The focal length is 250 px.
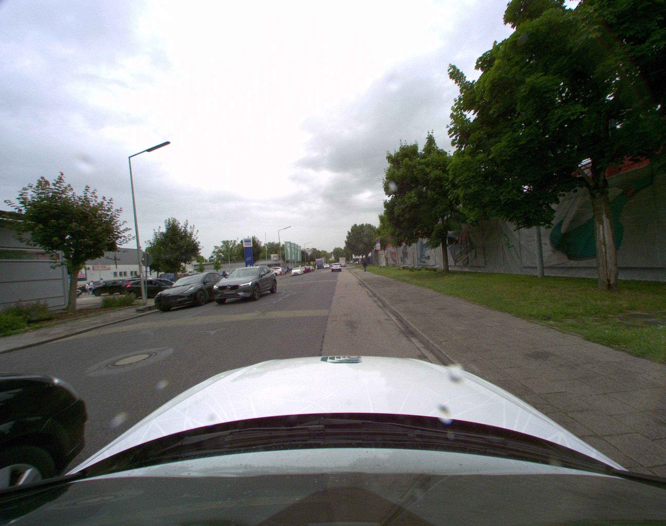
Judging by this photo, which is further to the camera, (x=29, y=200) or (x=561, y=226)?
(x=29, y=200)

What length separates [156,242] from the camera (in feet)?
69.9

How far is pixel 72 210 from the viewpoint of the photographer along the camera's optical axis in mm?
11862

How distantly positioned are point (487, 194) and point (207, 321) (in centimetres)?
1021

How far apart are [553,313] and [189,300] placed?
493 inches

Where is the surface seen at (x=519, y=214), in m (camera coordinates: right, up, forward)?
(5.13, 1.31, 7.04)

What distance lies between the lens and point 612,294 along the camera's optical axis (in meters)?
5.91

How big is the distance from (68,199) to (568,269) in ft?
71.1

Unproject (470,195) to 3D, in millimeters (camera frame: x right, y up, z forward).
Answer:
(4067, 2010, 7647)

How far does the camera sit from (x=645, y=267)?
7.32 metres

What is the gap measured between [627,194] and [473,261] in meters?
9.43

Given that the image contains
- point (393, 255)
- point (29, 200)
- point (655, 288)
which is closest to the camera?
point (655, 288)

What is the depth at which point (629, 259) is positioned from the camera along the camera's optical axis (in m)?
7.73

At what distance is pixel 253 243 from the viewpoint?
4022cm

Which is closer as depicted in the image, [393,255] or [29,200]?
[29,200]

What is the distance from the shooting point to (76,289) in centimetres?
1244

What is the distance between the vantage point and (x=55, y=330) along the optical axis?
8844 millimetres

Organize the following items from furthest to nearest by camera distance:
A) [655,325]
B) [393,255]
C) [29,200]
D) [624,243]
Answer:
1. [393,255]
2. [29,200]
3. [624,243]
4. [655,325]

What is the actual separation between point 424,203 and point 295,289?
9231mm

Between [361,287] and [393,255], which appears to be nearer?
[361,287]

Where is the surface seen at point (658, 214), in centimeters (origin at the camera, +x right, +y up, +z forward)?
(890, 129, 692)

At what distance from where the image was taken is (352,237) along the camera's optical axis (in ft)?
199

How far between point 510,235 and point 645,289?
7469 mm
